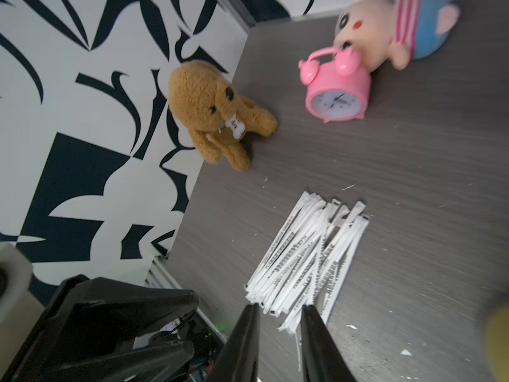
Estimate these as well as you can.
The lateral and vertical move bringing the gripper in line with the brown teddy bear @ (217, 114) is 12.2 cm left and 3.3 cm up.
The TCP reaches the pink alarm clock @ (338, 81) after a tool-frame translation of 7.9 cm right, 8.3 cm up and 29.2 cm forward.
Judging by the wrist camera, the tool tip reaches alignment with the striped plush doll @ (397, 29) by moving up.
